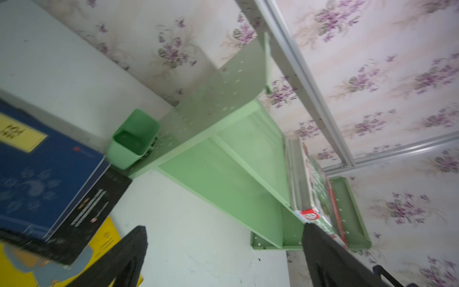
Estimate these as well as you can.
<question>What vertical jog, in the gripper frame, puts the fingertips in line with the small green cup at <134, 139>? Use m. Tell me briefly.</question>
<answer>It's 0.085 m down.</answer>
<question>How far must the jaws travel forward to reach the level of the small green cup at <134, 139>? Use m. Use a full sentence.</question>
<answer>The small green cup at <134, 139> lies ahead of the gripper tips, along the gripper axis, by 0.293 m.</answer>
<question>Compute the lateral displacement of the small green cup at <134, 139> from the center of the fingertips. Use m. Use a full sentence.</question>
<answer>The side-to-side move that centers the gripper on the small green cup at <134, 139> is 0.227 m left.</answer>
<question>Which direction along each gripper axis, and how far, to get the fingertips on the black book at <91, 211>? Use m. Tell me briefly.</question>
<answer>It's 0.235 m left, 0.139 m down and 0.136 m forward.</answer>
